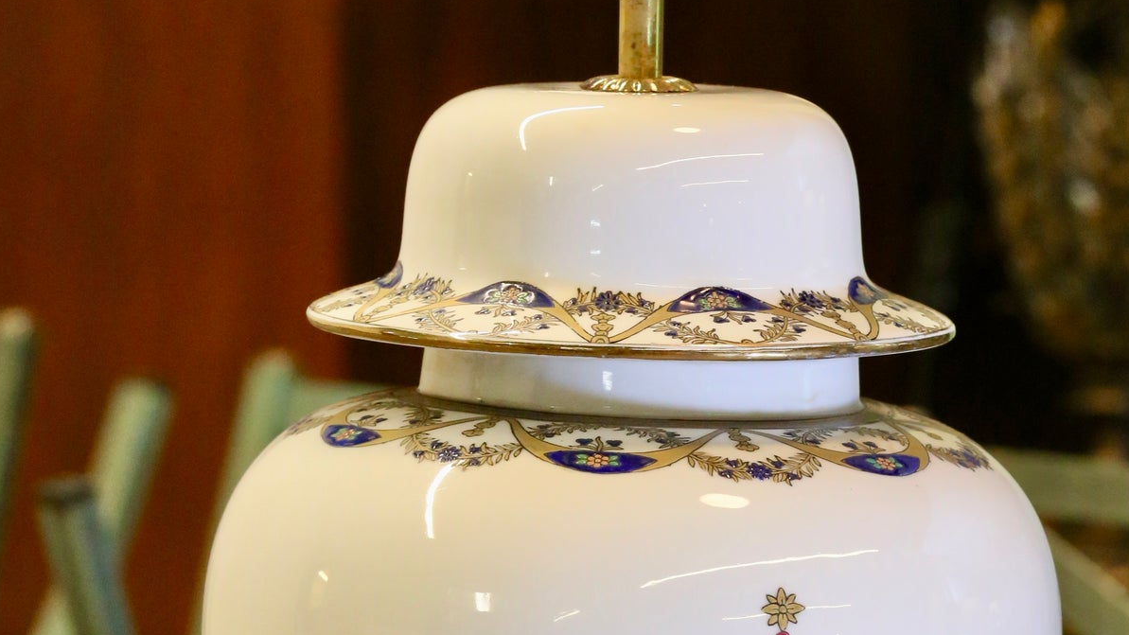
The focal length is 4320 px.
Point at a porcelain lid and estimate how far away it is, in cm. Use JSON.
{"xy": [635, 232], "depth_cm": 124.0}
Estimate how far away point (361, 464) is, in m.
1.227
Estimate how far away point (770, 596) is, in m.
1.194
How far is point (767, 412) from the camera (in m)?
1.253
